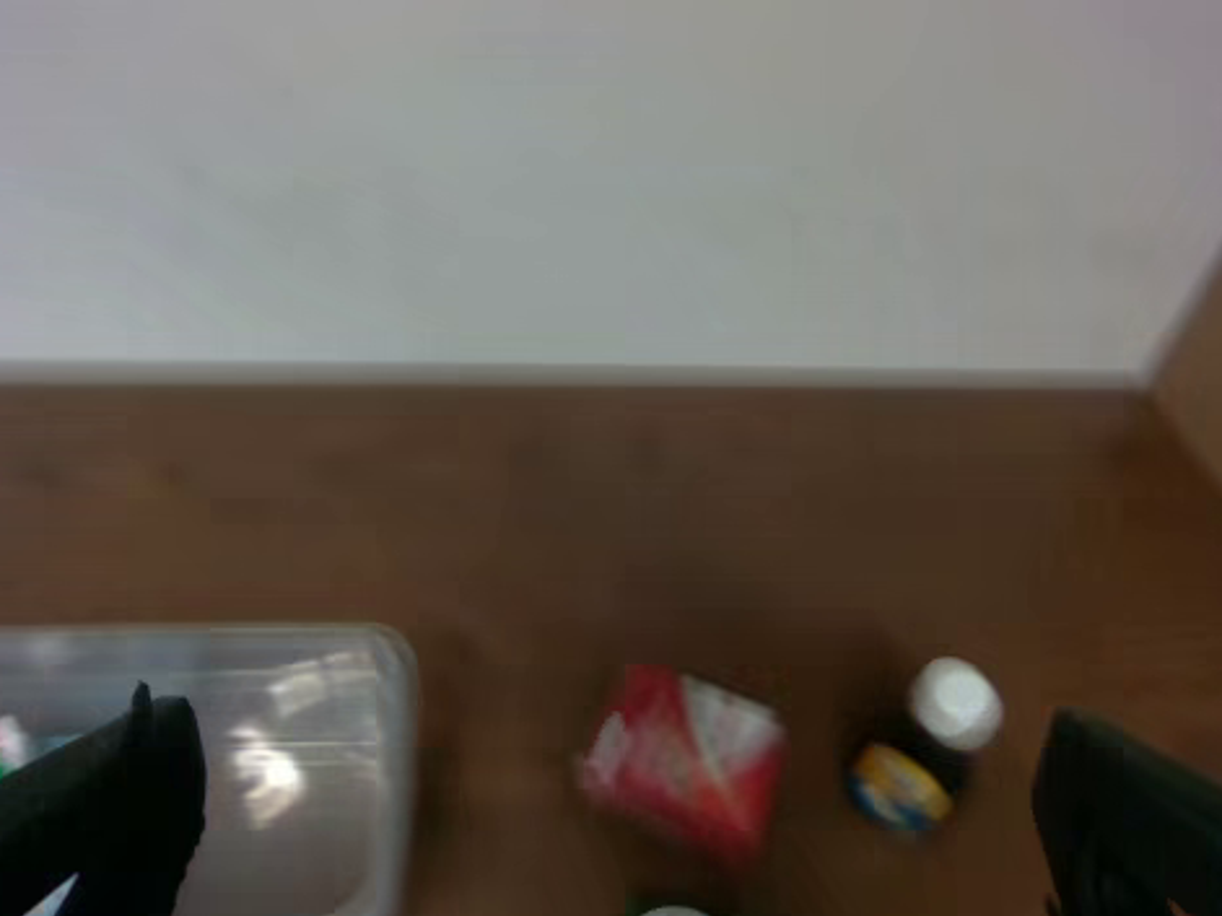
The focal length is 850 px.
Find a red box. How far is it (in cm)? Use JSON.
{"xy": [681, 766], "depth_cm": 42.1}
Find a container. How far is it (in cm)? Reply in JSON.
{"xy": [299, 691], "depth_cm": 41.2}
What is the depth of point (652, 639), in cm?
51.0
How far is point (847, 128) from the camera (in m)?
0.56
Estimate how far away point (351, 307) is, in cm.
62.3
